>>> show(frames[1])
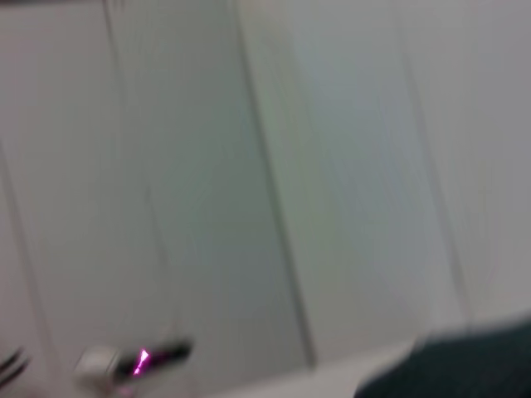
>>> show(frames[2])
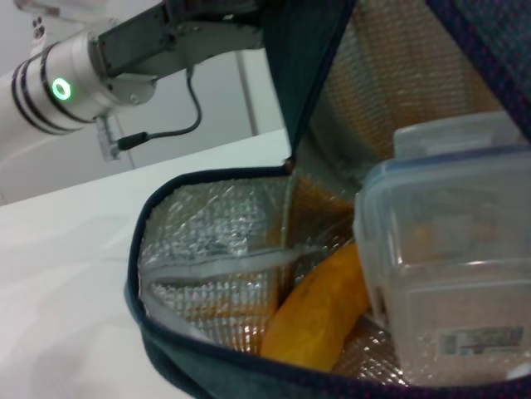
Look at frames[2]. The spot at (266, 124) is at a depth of 1.38 metres.
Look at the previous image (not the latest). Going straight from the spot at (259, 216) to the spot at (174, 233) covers 0.24 metres.
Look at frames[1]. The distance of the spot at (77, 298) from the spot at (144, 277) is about 0.18 metres.
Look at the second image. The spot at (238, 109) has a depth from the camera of 1.41 metres.
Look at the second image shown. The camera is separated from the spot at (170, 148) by 1.41 metres.
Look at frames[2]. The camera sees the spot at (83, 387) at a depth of 0.36 metres.
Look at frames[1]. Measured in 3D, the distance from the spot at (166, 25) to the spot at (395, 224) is 0.91 metres.
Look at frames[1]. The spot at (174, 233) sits 1.39 metres from the camera.
